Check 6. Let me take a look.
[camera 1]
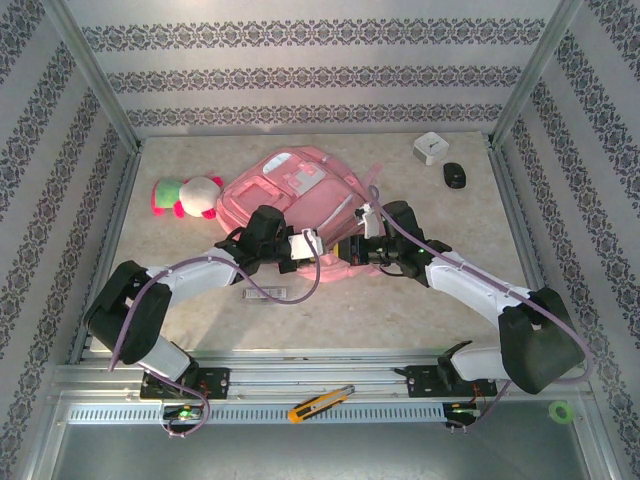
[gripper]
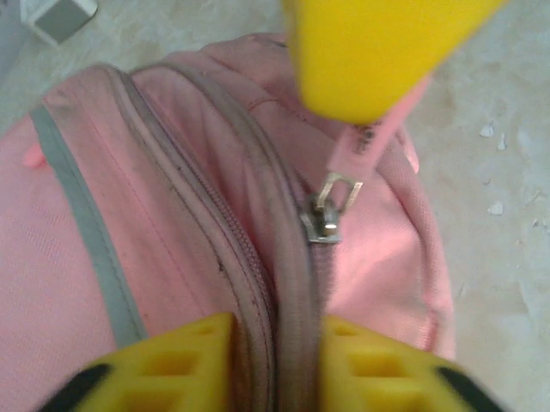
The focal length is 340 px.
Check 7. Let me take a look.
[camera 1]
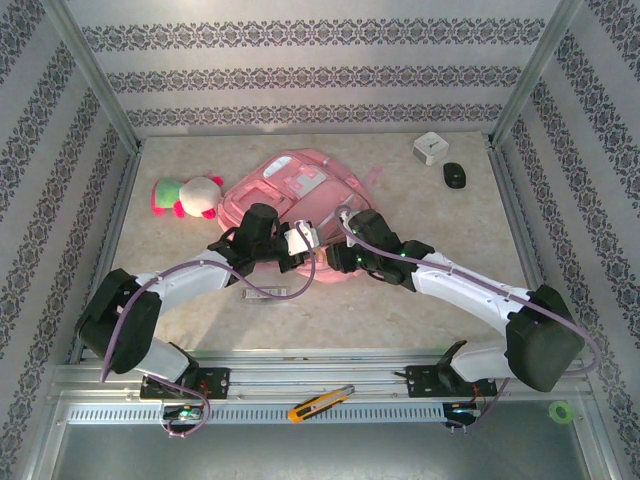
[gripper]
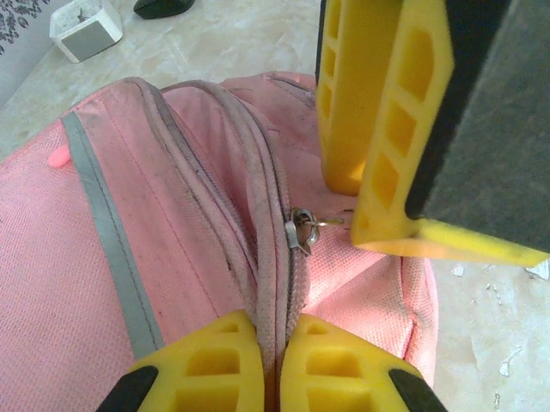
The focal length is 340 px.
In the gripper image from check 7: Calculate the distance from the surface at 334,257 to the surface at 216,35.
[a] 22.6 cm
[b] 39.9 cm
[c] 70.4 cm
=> b
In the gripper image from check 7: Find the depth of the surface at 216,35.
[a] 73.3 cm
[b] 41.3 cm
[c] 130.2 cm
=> b
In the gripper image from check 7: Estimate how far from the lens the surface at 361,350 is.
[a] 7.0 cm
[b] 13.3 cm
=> a
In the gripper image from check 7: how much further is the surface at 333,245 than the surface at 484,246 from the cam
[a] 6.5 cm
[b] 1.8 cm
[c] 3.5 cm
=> c
